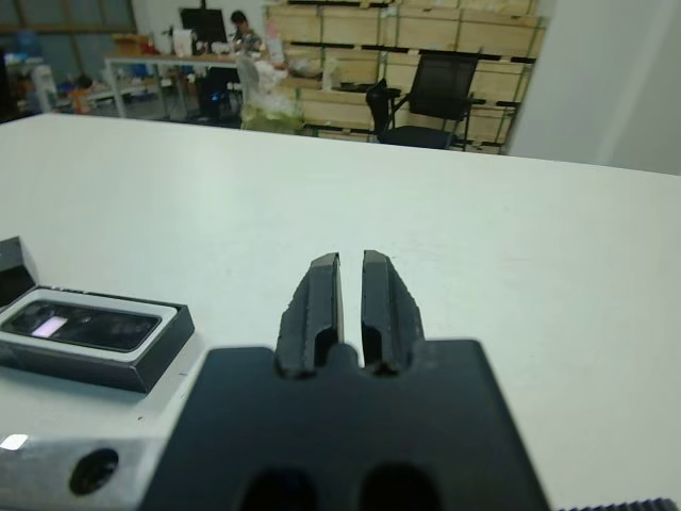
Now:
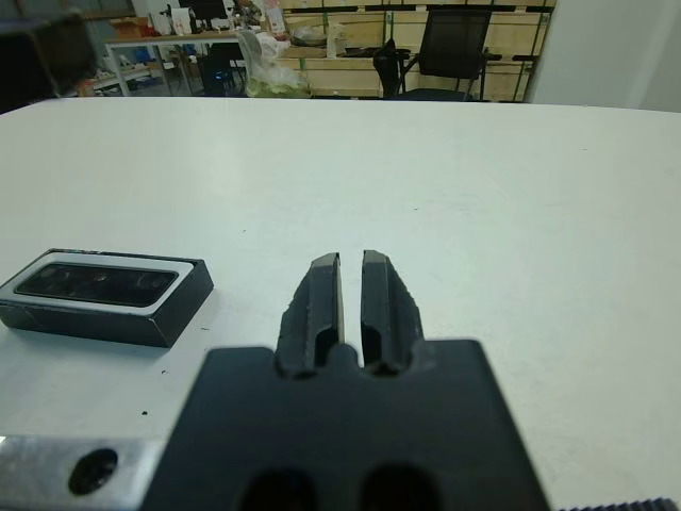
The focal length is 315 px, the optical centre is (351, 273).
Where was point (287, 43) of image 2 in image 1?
[285, 72]
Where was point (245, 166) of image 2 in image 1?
[235, 203]
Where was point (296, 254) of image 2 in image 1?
[278, 299]
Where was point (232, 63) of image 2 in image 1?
[229, 85]
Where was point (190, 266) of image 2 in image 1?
[174, 311]
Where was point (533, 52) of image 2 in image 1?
[515, 99]
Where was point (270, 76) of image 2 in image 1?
[266, 103]
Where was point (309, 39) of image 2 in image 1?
[306, 71]
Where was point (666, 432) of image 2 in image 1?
[606, 494]
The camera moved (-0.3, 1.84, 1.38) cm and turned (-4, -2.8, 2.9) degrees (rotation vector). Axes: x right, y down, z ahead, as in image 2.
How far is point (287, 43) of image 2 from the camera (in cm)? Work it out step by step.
In image 1: (285, 72)
Lens distortion: small
With the camera's turn undone = (285, 72) rotated by (4, 2.8, -2.9) degrees = (287, 45)
Parallax in y = 45 - 43 = 2 px, too small to triangulate
Depth by eye ≈ 255.9 cm
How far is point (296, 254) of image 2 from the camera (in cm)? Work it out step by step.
In image 1: (278, 299)
Lens distortion: small
With the camera's turn undone = (278, 299) rotated by (4, 2.8, -2.9) degrees = (295, 280)
Parallax in y = 280 - 254 = 26 px
Pixels from centre = 280 - 273 = 7 px
Depth = (focal length · move down - pixels from centre · move ahead) / parallax = (315 · 1.84 - 7 · 1.38) / 26 = (579.6 - 9.66) / 26 = 569.94 / 26 = 21.9 cm
